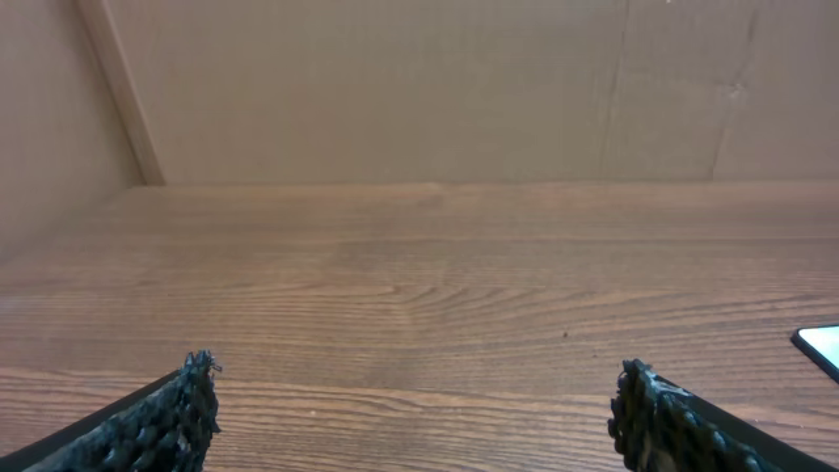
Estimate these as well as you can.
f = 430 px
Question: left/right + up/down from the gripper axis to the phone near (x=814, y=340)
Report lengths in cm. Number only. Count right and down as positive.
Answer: [29.0, 13.3]

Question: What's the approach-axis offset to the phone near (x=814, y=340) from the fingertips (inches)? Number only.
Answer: 6.9

